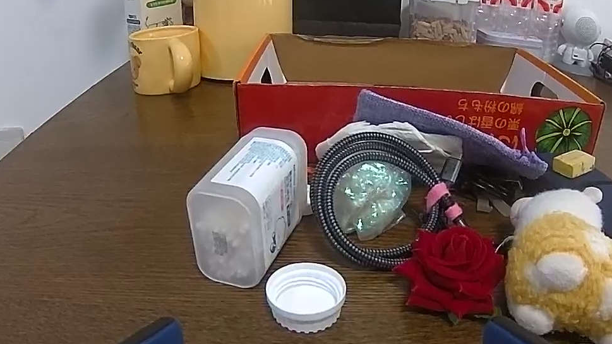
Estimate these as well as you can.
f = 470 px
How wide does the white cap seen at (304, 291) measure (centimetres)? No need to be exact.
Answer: 4 cm
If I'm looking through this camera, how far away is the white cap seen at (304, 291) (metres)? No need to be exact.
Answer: 0.24 m
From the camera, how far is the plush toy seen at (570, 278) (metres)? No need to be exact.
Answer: 0.20 m
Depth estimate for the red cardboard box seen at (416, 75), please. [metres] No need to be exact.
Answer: 0.59 m
